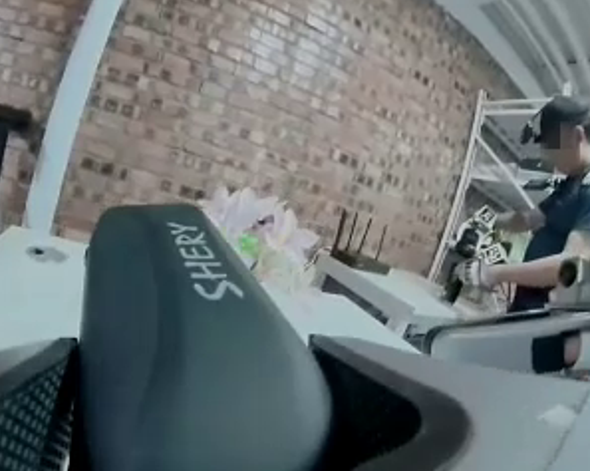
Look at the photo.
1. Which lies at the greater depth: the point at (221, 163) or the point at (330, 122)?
The point at (330, 122).
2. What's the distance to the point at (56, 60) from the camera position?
0.715m.
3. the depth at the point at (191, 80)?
0.990m.
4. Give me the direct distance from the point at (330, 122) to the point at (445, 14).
1.148m.
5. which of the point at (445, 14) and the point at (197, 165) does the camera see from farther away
The point at (445, 14).
